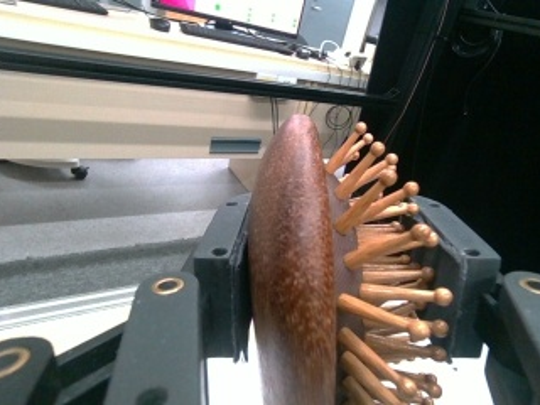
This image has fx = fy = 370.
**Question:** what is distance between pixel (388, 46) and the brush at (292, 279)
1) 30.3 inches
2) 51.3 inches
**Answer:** 2)

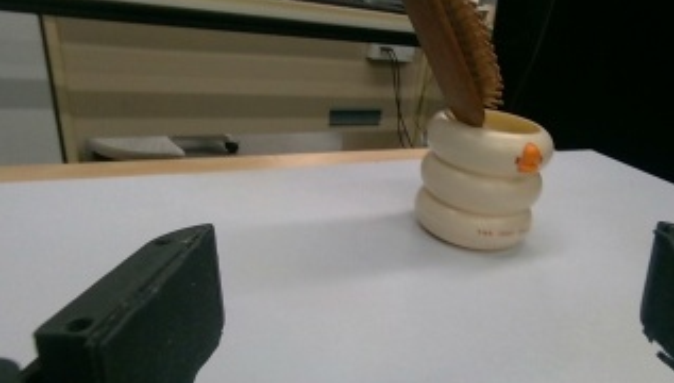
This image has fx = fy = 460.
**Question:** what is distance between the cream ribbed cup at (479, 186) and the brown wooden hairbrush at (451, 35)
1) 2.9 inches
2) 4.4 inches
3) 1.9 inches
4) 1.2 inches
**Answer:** 2)

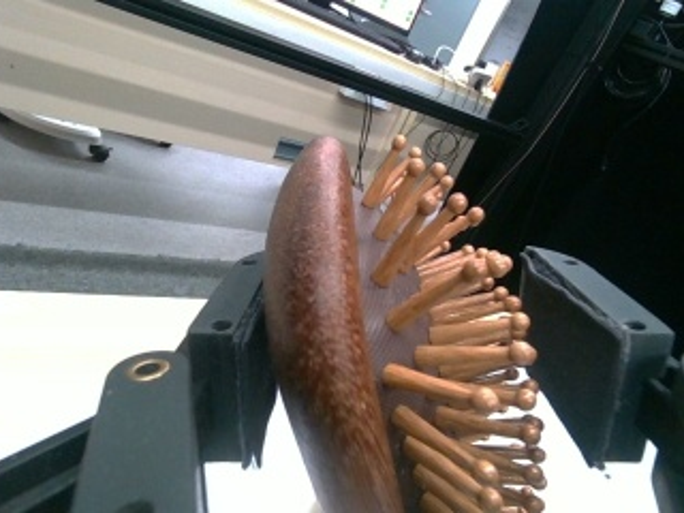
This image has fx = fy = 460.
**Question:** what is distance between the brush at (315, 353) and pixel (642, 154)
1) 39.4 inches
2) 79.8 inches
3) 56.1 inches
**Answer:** 3)

